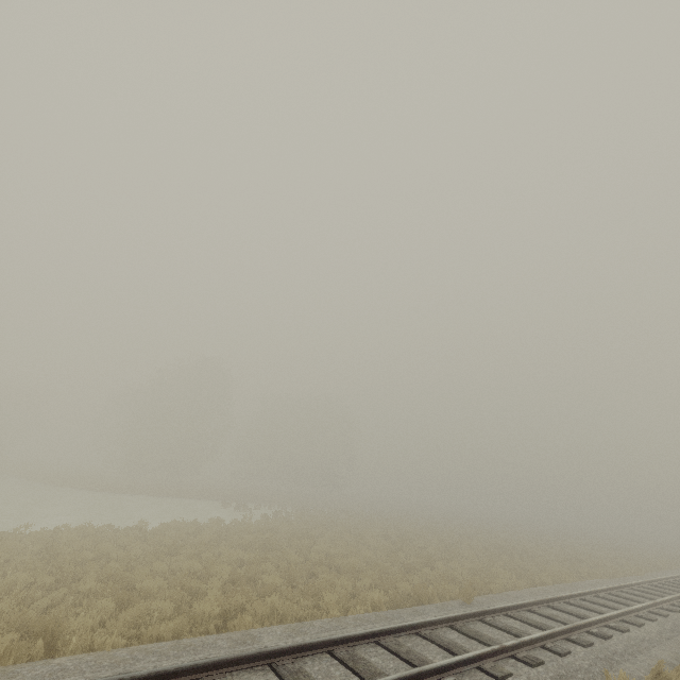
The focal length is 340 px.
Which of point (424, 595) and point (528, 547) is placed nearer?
point (424, 595)

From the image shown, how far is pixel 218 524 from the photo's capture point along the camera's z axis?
1962cm

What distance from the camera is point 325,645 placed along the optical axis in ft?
21.3

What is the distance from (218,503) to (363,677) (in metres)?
34.7

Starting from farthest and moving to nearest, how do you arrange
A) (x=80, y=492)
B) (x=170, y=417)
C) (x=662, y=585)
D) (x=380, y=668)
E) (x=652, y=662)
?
(x=170, y=417), (x=80, y=492), (x=662, y=585), (x=652, y=662), (x=380, y=668)

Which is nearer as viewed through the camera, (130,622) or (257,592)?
(130,622)

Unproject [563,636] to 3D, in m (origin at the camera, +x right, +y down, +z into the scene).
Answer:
(5.52, 7.34, 8.40)

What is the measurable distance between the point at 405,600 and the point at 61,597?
1012cm

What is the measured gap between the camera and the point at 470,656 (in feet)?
21.4

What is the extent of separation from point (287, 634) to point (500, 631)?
211 inches

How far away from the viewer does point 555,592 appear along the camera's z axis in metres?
13.4

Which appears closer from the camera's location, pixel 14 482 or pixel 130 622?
pixel 130 622

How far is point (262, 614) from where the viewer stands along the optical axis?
8.63 m

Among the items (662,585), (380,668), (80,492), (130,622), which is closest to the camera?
(380,668)

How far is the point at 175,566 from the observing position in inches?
460

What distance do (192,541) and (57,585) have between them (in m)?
7.08

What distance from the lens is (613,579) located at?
1711cm

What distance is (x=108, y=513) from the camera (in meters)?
24.4

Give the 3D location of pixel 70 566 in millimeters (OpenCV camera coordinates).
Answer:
(-8244, 6943, 10406)

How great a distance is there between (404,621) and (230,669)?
15.8ft
